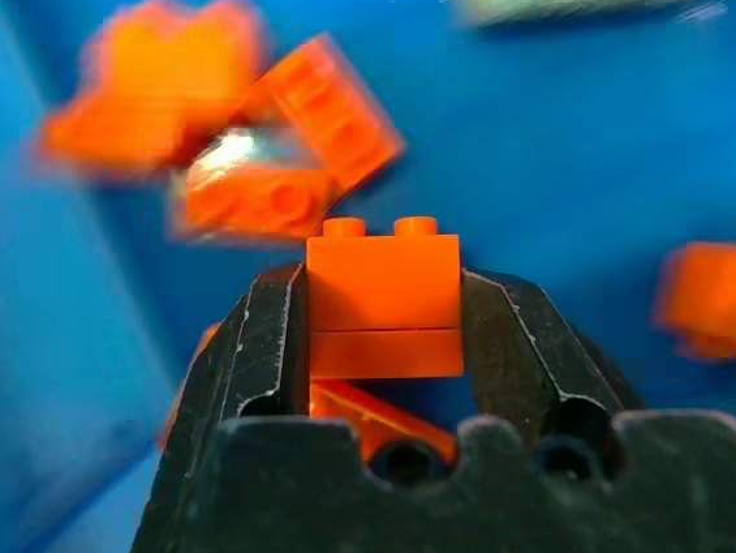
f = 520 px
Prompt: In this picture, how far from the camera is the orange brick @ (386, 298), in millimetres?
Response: 106

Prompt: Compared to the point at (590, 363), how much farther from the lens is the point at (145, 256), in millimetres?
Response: 50

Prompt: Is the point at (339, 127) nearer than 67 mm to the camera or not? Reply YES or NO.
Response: NO

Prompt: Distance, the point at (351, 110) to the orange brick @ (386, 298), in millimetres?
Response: 43

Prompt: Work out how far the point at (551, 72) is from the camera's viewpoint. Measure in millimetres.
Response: 126

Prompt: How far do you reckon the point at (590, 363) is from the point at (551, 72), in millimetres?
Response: 83

